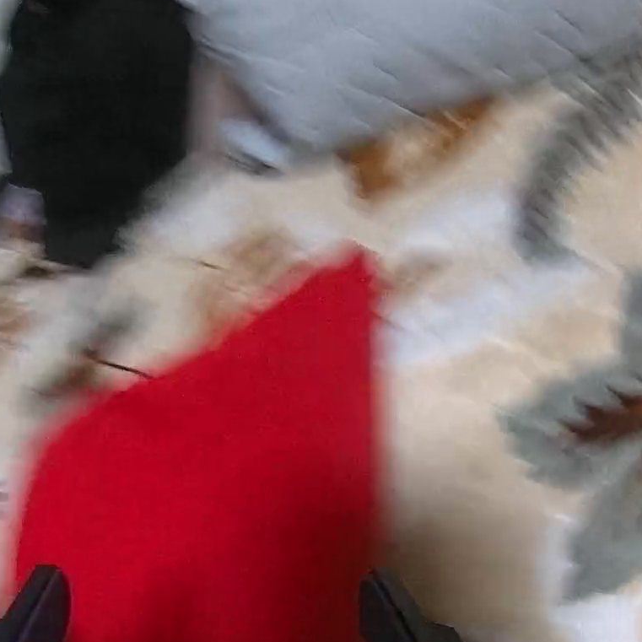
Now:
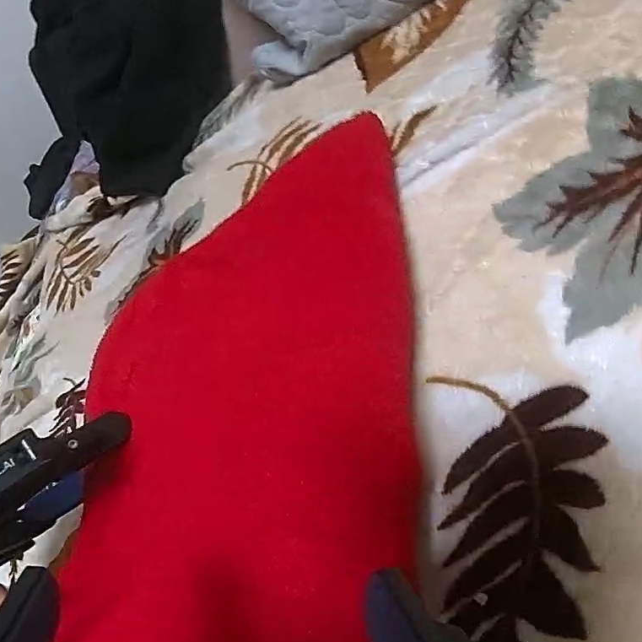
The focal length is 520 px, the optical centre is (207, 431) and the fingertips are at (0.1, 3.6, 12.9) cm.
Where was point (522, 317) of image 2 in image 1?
[517, 565]
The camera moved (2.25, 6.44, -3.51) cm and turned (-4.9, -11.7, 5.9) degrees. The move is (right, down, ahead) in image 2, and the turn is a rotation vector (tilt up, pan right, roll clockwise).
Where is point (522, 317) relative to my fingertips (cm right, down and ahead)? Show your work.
Same point in image 1: (517, 565)
Lens distortion: too large to triangulate
Depth ≈ 16.6 cm
Right of the camera ≈ 11.9 cm
Down from the camera ≈ -4.3 cm
Offset = (right, down, depth) - fingertips = (11.9, -4.3, 16.6) - (0.1, 3.6, 12.9) = (11.8, -7.9, 3.7) cm
Would the fingertips close on that exact spot? no
